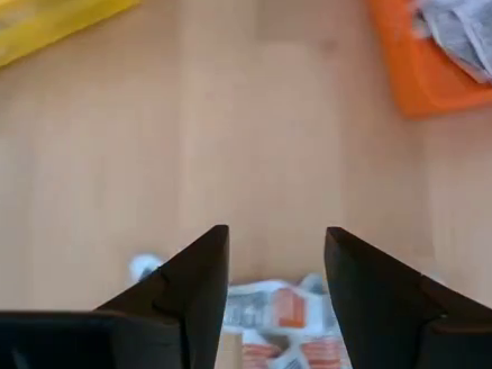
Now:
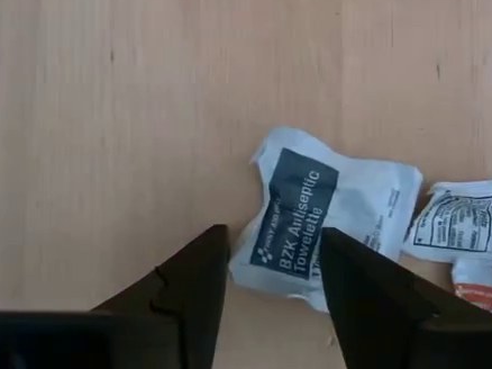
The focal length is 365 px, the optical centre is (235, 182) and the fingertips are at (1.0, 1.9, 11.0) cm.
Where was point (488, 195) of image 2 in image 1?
[255, 292]
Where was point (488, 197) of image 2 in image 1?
[255, 293]
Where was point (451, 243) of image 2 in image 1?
[241, 321]
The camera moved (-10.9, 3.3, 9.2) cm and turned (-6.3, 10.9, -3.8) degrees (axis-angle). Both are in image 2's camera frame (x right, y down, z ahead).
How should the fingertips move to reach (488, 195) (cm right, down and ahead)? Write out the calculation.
Match in image 1: (255, 292)
Lens distortion: small
Without the rotation = (255, 292) rotated by (6.3, -10.9, 3.8) degrees = (180, 249)
Parallax in x = 180 − 488 = -308 px
Pixels from centre = 180 − 235 = -55 px
Depth = (focal length × move right − pixels from centre × move ahead) / parallax = (365 × (-10.9) − (-55) × 9.2) / (-308) = (-3978.5 − (-506)) / (-308) = -3472.5 / (-308) = 11.3 cm
Right of the camera = (x − centre x) × depth / focal length = (488 − 235) × 11.3 / 365 = 7.8 cm
Down from the camera = (y − centre y) × depth / focal length = (195 − 182) × 11.3 / 365 = 0.4 cm
Offset = (right, down, depth) − fingertips = (7.8, 0.4, 11.3) − (1.0, 1.9, 11.0) = (6.8, -1.5, 0.3) cm
Would closing now pinch that exact spot? no
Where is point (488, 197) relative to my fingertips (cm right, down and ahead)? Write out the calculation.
Match in image 1: (255, 293)
Lens distortion: small
Without the rotation = (255, 293) rotated by (6.3, -10.9, 3.8) degrees = (180, 250)
Parallax in x = 180 − 488 = -308 px
Pixels from centre = 180 − 235 = -55 px
Depth = (focal length × move right − pixels from centre × move ahead) / parallax = (365 × (-10.9) − (-55) × 9.2) / (-308) = (-3978.5 − (-506)) / (-308) = -3472.5 / (-308) = 11.3 cm
Right of the camera = (x − centre x) × depth / focal length = (488 − 235) × 11.3 / 365 = 7.8 cm
Down from the camera = (y − centre y) × depth / focal length = (197 − 182) × 11.3 / 365 = 0.5 cm
Offset = (right, down, depth) − fingertips = (7.8, 0.5, 11.3) − (1.0, 1.9, 11.0) = (6.8, -1.4, 0.3) cm
Would closing now pinch that exact spot? no
